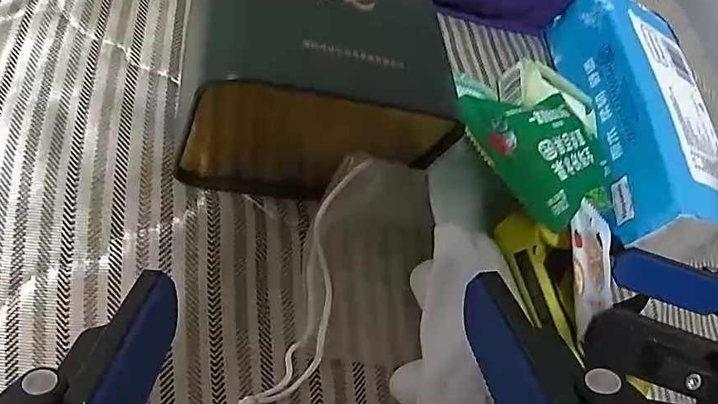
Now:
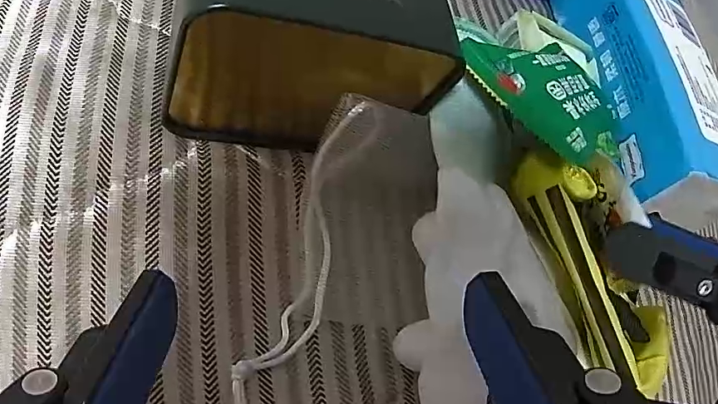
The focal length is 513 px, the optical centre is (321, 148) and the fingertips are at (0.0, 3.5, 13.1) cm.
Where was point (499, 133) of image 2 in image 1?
[491, 188]
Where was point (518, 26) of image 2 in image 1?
[517, 77]
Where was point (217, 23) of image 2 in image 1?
[230, 91]
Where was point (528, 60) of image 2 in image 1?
[525, 117]
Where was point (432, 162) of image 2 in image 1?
[429, 215]
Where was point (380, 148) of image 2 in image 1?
[379, 199]
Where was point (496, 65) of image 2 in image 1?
[491, 123]
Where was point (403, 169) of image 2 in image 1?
[402, 218]
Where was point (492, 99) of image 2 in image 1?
[485, 161]
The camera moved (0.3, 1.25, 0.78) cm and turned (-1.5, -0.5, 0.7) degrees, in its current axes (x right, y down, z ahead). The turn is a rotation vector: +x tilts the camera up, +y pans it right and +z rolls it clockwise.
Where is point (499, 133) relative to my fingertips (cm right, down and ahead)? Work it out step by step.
Same point in image 1: (491, 188)
Lens distortion: small
Without the rotation = (491, 188) rotated by (1.5, 0.5, -0.7) degrees = (496, 173)
Parallax in y = 173 − 133 = 40 px
Pixels from centre = 173 − 148 = 25 px
Depth = (focal length × move down − pixels from centre × move ahead) / parallax = (513 × 1.25 − 25 × 0.78) / 40 = (641.25 − 19.5) / 40 = 621.75 / 40 = 15.5 cm
Right of the camera ≈ 5.7 cm
Down from the camera ≈ -0.5 cm
From the fingertips = (right, down, depth) − fingertips = (5.7, -0.5, 15.5) − (0.0, 3.5, 13.1) = (5.7, -4.0, 2.4) cm
Would the fingertips close on that exact spot? no
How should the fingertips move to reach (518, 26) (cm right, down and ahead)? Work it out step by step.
Same point in image 1: (517, 77)
Lens distortion: too large to triangulate
Depth ≈ 23.1 cm
Right of the camera ≈ 9.6 cm
Down from the camera ≈ -5.9 cm
From the fingertips = (right, down, depth) − fingertips = (9.6, -5.9, 23.1) − (0.0, 3.5, 13.1) = (9.6, -9.4, 10.0) cm
Would the fingertips close on that exact spot? no
